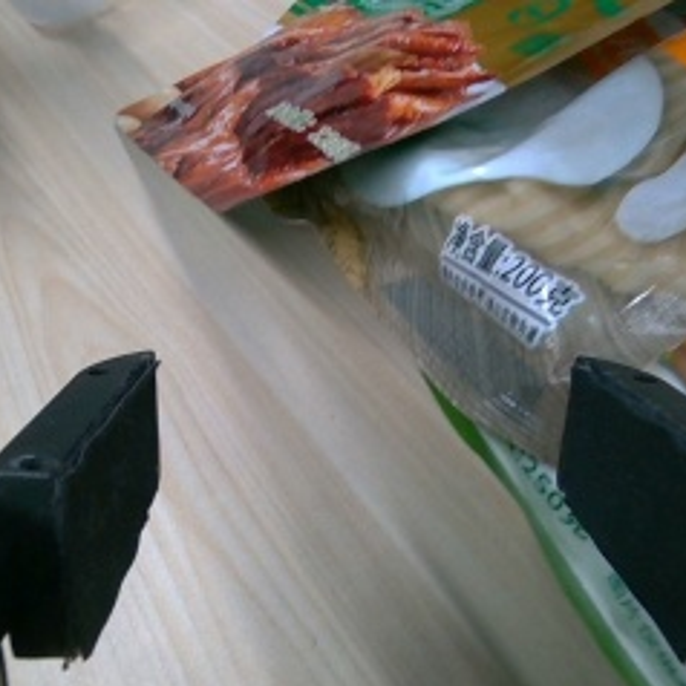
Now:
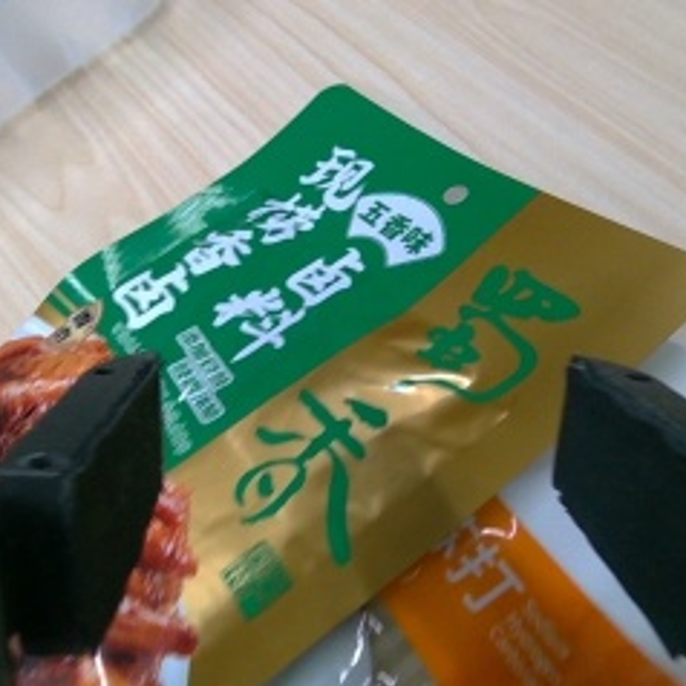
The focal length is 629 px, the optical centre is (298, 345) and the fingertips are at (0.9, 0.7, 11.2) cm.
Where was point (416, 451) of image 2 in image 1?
out of view
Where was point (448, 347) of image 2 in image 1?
out of view
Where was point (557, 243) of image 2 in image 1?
out of view
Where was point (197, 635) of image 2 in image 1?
[494, 74]
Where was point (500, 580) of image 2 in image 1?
out of view
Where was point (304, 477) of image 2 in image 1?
[568, 5]
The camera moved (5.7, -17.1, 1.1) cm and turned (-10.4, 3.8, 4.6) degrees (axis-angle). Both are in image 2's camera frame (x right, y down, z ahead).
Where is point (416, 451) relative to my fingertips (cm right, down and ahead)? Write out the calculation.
Match in image 1: out of view, so can't triangulate
Depth by eye ≈ 15.1 cm
Right of the camera = (x - centre x) × depth / focal length = (416 - 298) × 15.1 / 629 = 2.8 cm
Down from the camera = (y - centre y) × depth / focal length = (451 - 345) × 15.1 / 629 = 2.5 cm
From the fingertips = (right, down, depth) - fingertips = (2.8, 2.5, 15.1) - (0.9, 0.7, 11.2) = (1.9, 1.8, 3.9) cm
Between the fingers? no
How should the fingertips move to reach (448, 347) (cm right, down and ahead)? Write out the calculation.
Match in image 1: out of view, so can't triangulate
Depth by eye ≈ 16.4 cm
Right of the camera = (x - centre x) × depth / focal length = (448 - 298) × 16.4 / 629 = 3.9 cm
Down from the camera = (y - centre y) × depth / focal length = (347 - 345) × 16.4 / 629 = 0.1 cm
From the fingertips = (right, down, depth) - fingertips = (3.9, 0.1, 16.4) - (0.9, 0.7, 11.2) = (3.0, -0.6, 5.2) cm
Between the fingers? no
